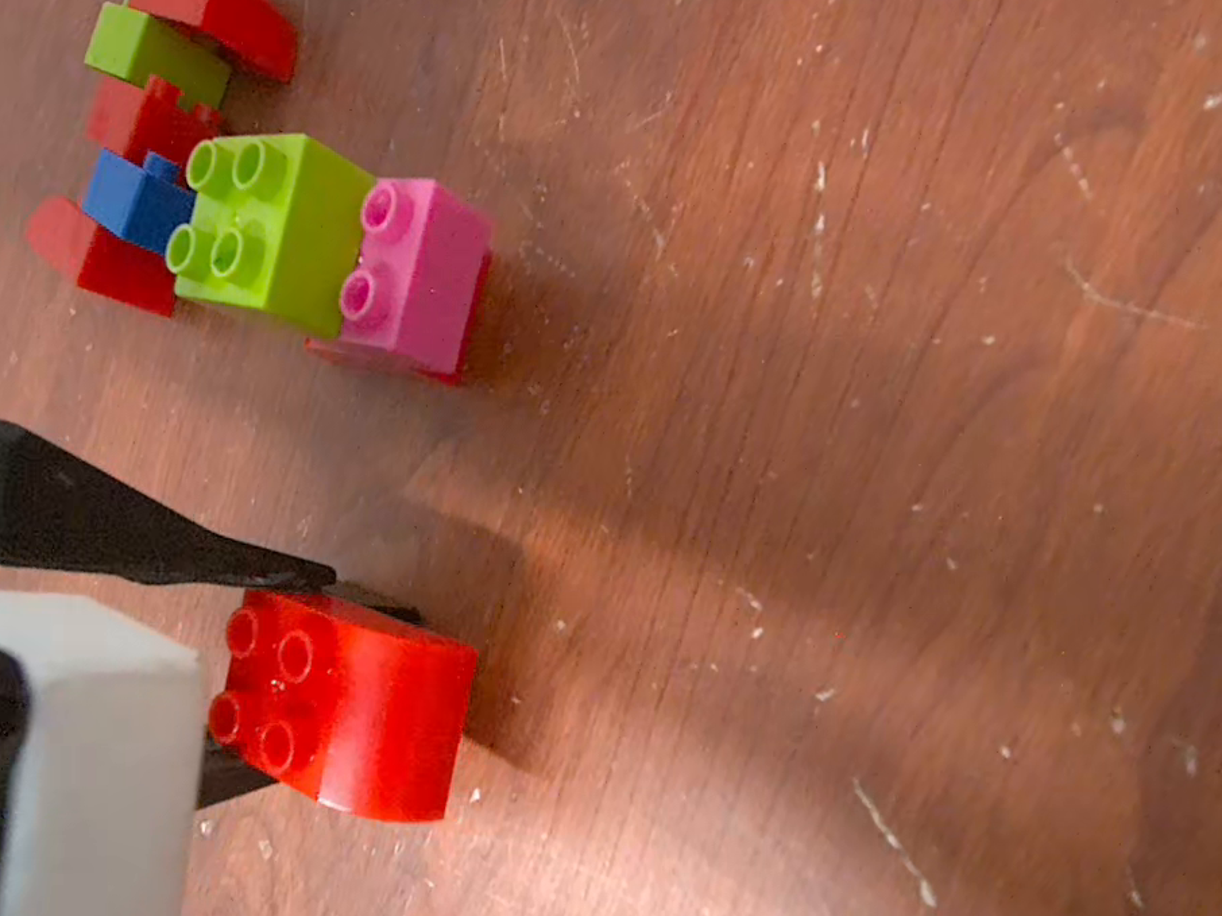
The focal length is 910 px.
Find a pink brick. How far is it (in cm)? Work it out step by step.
Pixel: (426, 270)
Opposite edges: (358, 258), (479, 291)
Apparent size = sqrt((479 - 358)**2 + (291 - 258)**2) = 125 px
Actual size ~ 2.5 cm
Distance = focal length * actual size / apparent size = 910 * 2.5 / 125 = 18.2 cm
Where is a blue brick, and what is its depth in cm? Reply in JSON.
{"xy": [132, 203], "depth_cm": 25.8}
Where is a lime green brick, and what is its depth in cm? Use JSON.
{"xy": [279, 246], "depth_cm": 16.8}
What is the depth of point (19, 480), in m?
0.165
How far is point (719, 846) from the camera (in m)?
0.157
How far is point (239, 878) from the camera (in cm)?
23.2
